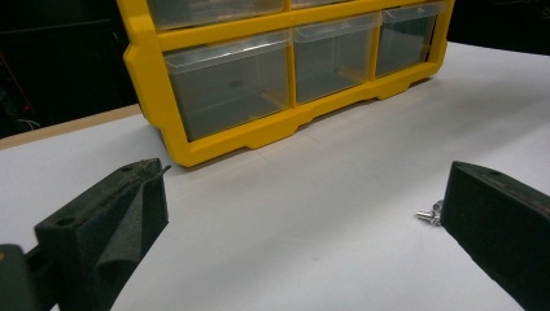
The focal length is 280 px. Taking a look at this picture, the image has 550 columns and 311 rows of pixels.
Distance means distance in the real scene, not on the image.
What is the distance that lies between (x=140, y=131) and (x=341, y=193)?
0.255 m

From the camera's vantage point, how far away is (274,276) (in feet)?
0.555

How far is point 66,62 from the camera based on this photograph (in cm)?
130.8

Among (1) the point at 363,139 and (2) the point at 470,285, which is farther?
(1) the point at 363,139

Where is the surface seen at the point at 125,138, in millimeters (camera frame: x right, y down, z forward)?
(-179, -21, 334)

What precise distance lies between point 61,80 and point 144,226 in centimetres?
164.2

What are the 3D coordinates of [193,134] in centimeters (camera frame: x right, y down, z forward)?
(-7.5, -2.0, 26.0)

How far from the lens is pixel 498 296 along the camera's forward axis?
0.150 metres

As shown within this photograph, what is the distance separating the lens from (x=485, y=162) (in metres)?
0.247

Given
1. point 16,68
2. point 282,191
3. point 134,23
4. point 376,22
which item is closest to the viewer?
point 134,23

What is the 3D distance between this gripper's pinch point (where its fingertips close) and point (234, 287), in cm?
9.3

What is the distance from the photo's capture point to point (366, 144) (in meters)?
0.285

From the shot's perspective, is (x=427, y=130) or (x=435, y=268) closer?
(x=435, y=268)

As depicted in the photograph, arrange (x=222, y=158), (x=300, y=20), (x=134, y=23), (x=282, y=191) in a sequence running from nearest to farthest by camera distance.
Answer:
1. (x=134, y=23)
2. (x=282, y=191)
3. (x=300, y=20)
4. (x=222, y=158)

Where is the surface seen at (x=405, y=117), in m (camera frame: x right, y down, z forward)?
(0.152, -0.045, 0.328)

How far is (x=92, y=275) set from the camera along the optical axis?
60 millimetres

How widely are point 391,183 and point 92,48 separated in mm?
1544

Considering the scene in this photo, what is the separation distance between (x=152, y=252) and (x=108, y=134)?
21.8 centimetres

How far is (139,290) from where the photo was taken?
167 mm

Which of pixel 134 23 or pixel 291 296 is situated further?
pixel 134 23

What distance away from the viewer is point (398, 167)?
0.249 m

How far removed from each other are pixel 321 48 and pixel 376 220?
18.7 cm

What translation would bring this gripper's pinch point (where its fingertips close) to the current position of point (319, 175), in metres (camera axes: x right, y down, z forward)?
(0.030, 0.010, 0.135)

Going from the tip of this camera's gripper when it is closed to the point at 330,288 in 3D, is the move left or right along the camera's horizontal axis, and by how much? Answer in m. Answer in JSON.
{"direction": "right", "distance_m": 0.022}

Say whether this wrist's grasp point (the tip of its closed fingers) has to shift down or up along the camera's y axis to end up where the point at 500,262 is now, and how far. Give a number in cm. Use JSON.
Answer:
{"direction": "down", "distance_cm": 1.9}

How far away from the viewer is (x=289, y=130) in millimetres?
304

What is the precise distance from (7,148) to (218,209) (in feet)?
0.981
